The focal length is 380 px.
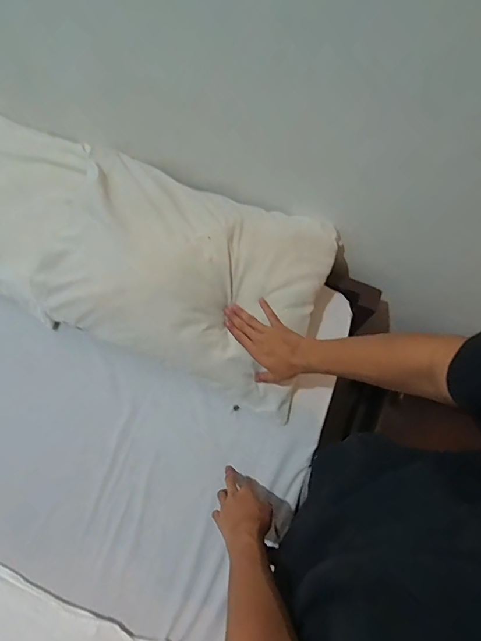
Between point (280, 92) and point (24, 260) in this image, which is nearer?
point (280, 92)

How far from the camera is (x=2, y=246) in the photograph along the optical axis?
81.0 centimetres

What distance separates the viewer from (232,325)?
2.483ft

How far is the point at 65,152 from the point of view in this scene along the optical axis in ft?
2.81

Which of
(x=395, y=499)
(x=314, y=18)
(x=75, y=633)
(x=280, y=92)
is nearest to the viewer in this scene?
(x=395, y=499)

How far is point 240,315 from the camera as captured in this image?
75.6 cm

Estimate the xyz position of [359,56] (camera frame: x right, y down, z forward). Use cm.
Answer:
(12.6, -27.9, 40.5)

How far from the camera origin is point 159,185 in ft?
2.55

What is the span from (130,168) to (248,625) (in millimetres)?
779

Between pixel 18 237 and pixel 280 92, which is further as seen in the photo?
pixel 18 237

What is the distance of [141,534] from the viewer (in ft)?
2.54

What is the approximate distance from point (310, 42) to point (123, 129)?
44.9 centimetres

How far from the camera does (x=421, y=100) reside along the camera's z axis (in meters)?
0.39

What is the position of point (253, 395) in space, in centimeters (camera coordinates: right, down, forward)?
(2.5, 15.1, 77.3)

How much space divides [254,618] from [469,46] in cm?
55.6

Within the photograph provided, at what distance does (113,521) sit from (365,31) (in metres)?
0.89

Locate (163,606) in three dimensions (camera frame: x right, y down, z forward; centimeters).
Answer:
(-14.6, 54.3, 72.7)

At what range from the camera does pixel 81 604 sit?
708 millimetres

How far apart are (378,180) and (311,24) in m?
0.19

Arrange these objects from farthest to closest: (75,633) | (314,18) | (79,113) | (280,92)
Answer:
(79,113) → (75,633) → (280,92) → (314,18)

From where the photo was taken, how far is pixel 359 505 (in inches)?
16.24

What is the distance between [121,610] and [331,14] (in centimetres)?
96.4

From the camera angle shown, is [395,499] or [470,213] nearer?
[395,499]
